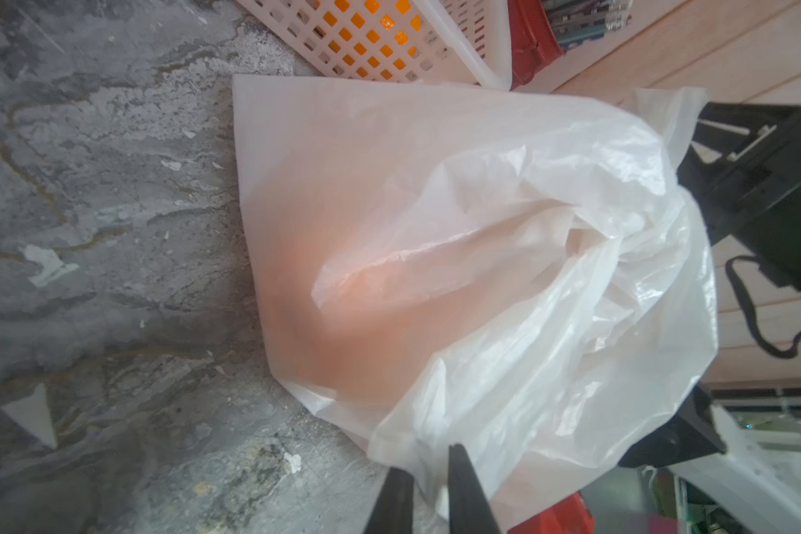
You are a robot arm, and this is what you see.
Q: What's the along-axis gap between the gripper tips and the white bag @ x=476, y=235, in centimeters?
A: about 3.6 centimeters
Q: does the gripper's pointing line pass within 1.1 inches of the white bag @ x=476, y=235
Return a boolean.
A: false
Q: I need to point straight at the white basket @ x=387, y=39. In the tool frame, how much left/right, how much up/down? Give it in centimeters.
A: 2.5 centimeters left, then 12.3 centimeters up
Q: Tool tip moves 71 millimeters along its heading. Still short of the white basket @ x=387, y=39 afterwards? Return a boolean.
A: true
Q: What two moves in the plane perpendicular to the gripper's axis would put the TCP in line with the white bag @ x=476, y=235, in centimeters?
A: 1.4 centimeters right, then 5.5 centimeters up
